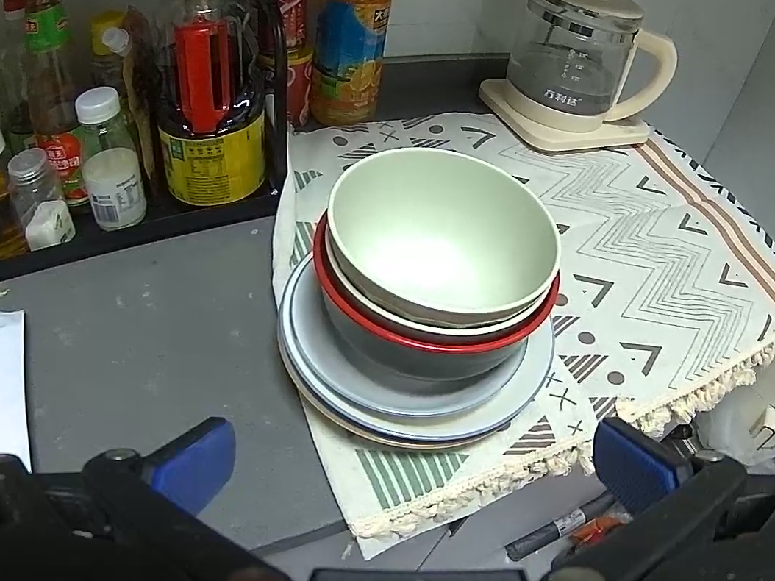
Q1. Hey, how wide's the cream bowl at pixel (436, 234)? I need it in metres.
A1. 0.15 m

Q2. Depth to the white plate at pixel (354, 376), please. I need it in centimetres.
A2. 36 cm

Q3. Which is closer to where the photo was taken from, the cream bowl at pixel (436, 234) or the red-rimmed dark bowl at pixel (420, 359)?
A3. the red-rimmed dark bowl

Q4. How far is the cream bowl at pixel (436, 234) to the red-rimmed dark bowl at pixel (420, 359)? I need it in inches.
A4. 5 in

